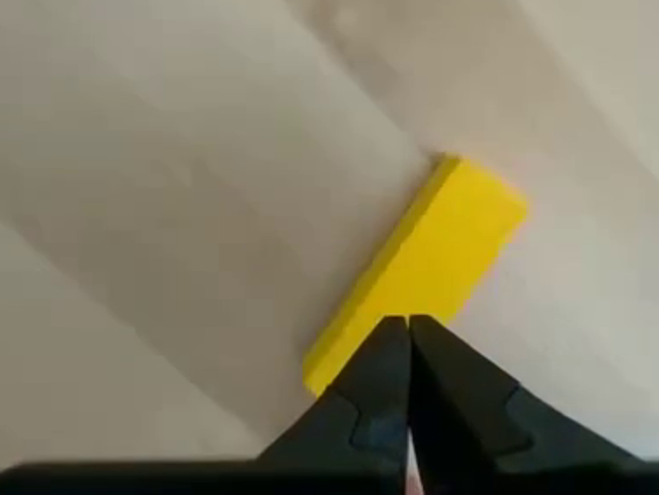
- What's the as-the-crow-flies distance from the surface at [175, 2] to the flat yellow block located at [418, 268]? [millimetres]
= 94
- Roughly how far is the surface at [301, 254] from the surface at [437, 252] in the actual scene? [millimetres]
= 39
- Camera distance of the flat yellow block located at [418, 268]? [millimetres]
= 156
